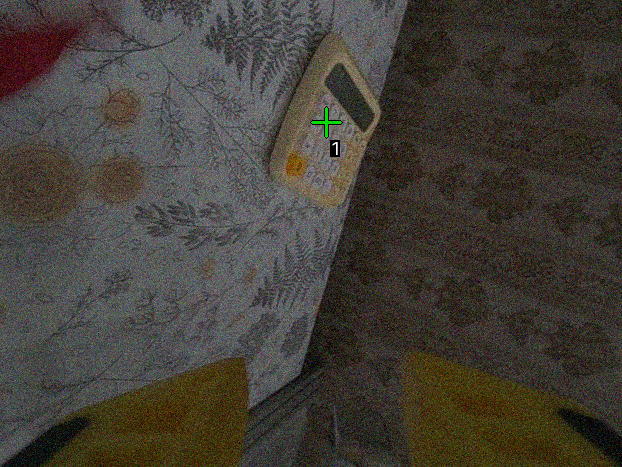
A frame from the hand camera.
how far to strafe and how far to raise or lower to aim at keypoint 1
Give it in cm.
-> Right by 0.7cm, up by 1.7cm.
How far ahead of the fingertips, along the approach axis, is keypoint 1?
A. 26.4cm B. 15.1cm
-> A
